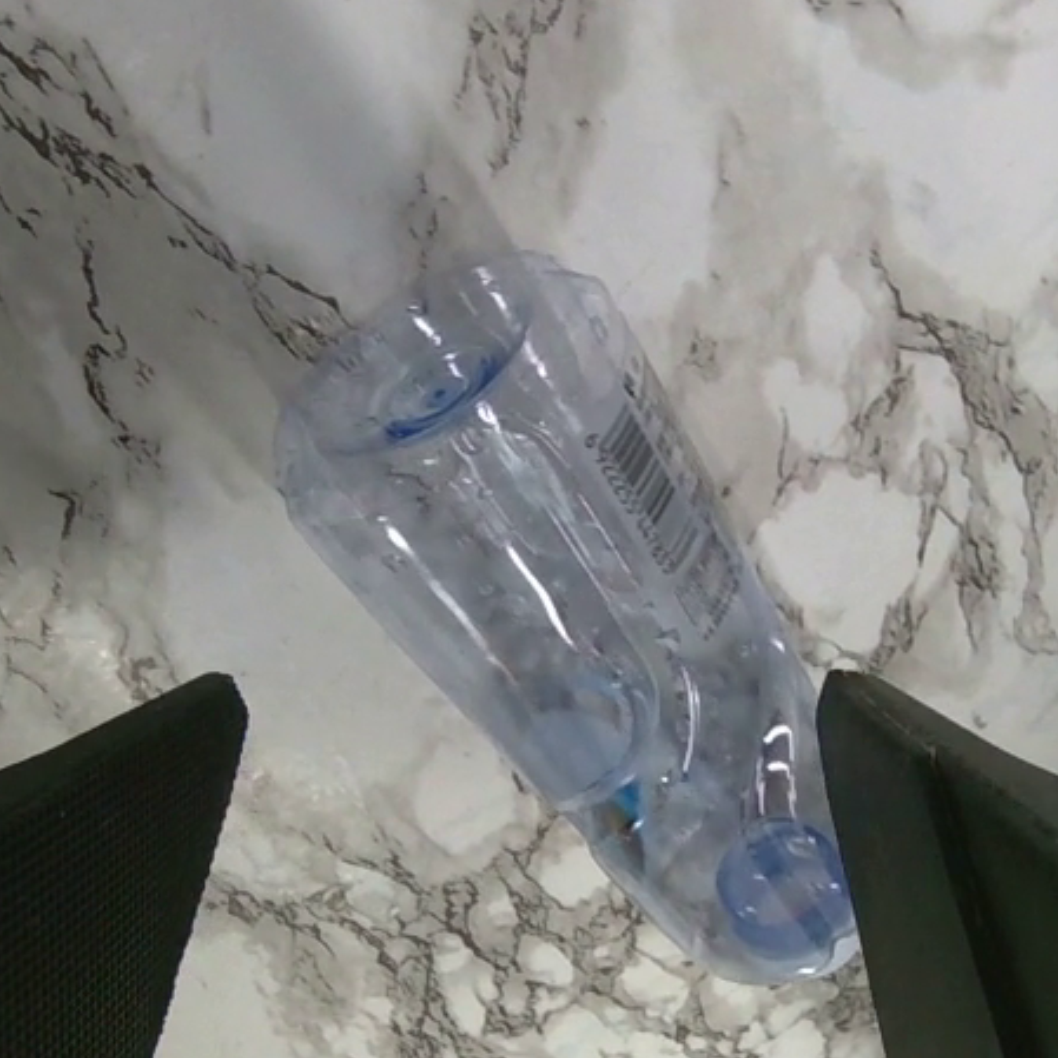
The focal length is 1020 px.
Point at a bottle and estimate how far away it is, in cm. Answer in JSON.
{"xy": [503, 500], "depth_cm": 18.9}
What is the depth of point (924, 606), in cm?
26.2
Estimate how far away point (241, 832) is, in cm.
20.0
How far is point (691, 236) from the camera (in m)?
0.18
